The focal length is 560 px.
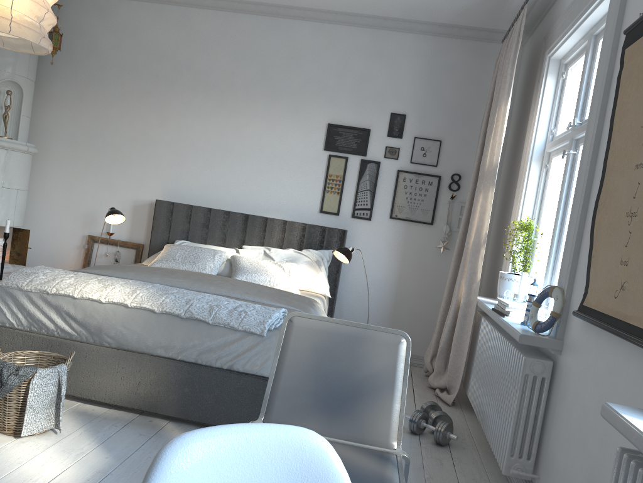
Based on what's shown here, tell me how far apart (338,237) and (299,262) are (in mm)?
431

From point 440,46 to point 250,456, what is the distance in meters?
4.50

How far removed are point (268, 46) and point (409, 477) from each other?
145 inches

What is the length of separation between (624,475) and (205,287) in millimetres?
2572

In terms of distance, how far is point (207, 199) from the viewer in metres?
4.92

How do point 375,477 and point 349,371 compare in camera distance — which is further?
point 349,371

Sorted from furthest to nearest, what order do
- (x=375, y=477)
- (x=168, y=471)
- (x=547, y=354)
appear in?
1. (x=547, y=354)
2. (x=375, y=477)
3. (x=168, y=471)

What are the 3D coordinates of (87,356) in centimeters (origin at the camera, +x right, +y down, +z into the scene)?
(-116, 52, 276)

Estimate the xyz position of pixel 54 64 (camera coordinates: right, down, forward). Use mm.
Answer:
(-2426, -1698, 5056)

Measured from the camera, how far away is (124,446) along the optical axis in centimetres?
242

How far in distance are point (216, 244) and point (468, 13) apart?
2720 mm

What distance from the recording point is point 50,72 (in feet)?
16.6

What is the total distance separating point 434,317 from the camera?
4.72 metres

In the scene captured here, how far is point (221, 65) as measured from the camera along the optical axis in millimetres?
4859

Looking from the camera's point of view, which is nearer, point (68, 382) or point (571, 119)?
point (68, 382)

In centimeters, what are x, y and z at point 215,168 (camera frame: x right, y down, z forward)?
(-94, -73, 490)

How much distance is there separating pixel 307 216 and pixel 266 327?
7.36ft

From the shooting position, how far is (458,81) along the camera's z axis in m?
4.61

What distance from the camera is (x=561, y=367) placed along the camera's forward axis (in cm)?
239

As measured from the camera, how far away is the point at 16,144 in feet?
14.9

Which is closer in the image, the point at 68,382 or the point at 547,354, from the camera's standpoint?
the point at 547,354

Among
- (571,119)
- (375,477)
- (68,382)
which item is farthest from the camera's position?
(571,119)

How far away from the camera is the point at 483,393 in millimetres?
3173
